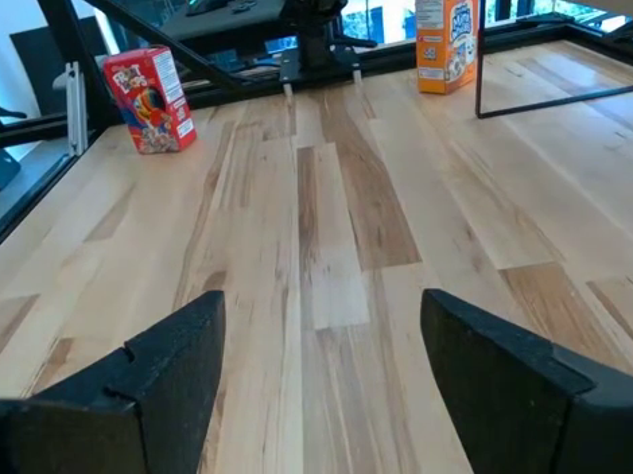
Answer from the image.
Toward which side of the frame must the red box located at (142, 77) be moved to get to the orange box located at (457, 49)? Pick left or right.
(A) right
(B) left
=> A
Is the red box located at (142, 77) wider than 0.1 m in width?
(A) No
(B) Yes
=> A
